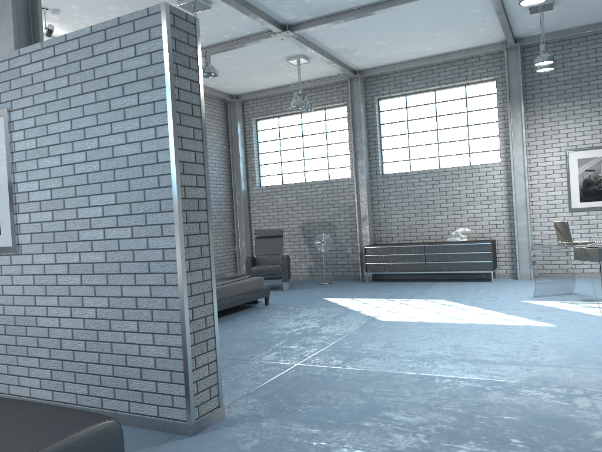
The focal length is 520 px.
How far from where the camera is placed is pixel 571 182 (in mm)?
8537

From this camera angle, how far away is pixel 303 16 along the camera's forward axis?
7.15 meters

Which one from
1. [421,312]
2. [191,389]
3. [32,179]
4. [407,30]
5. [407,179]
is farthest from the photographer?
[407,179]

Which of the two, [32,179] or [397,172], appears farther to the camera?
[397,172]

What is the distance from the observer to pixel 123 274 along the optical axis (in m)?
3.22

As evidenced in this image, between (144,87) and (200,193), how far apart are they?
0.70m

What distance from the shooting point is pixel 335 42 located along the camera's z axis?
825 centimetres

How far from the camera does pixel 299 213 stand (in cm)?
1086

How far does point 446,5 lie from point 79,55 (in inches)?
212

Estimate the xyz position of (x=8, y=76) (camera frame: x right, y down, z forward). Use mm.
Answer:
(-2049, -1044, 3652)

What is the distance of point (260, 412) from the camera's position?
331 cm

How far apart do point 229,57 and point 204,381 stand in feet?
22.0

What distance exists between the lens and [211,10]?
6.75 m

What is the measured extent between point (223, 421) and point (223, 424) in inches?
1.9

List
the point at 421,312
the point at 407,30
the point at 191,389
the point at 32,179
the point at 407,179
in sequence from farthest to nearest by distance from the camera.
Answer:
the point at 407,179
the point at 407,30
the point at 421,312
the point at 32,179
the point at 191,389

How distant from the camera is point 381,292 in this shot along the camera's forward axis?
8.25m

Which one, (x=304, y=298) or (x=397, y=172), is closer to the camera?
(x=304, y=298)

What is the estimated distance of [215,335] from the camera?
3244 millimetres

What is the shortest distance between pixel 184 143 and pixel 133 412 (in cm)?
168

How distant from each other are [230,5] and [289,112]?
15.2 ft

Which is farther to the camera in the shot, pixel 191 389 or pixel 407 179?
pixel 407 179

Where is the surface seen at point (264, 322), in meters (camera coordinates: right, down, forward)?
(-0.45, 1.18, 6.34)

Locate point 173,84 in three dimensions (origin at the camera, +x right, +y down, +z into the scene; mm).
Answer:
(-738, -816, 3010)
